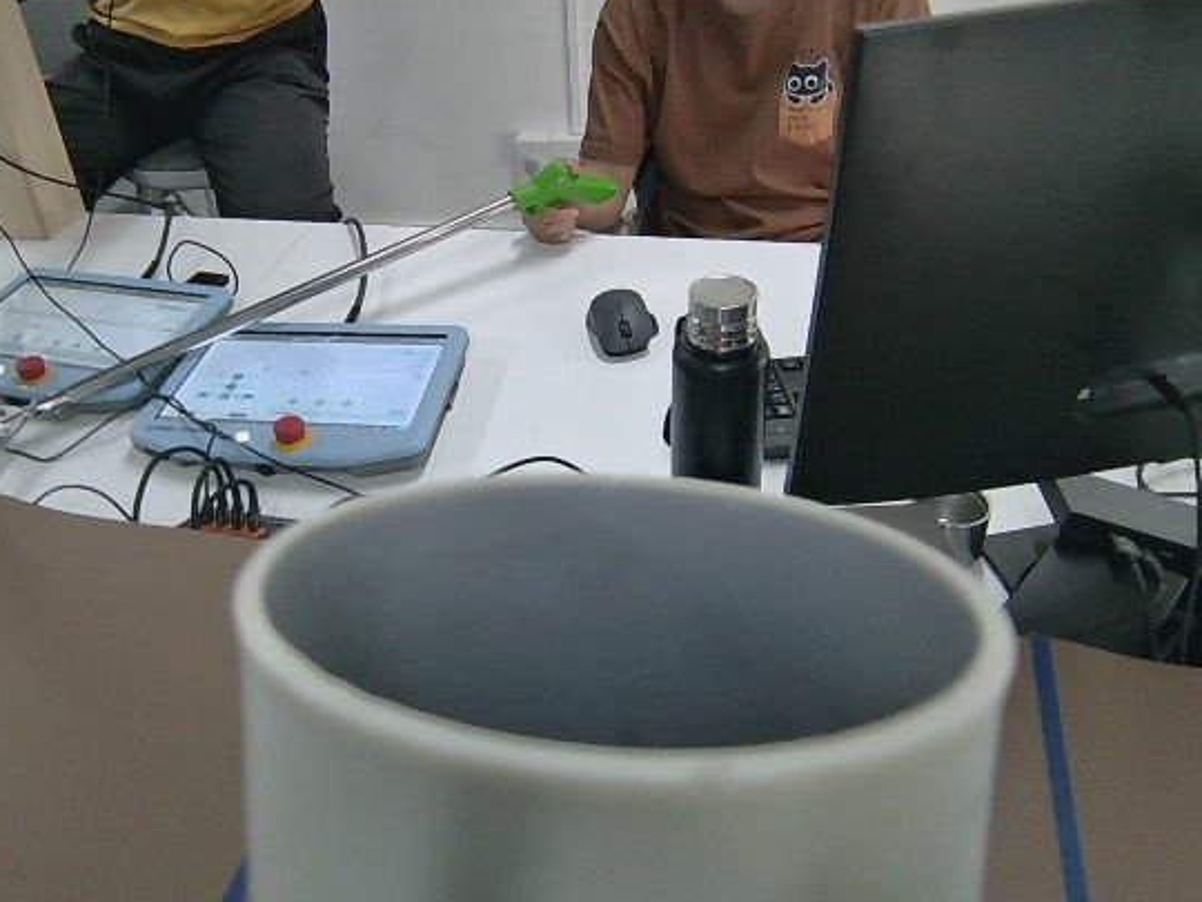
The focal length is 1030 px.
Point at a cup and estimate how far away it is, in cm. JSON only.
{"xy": [530, 689], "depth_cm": 15.2}
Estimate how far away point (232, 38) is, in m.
1.683
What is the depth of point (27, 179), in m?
1.401
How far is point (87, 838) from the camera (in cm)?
55.4
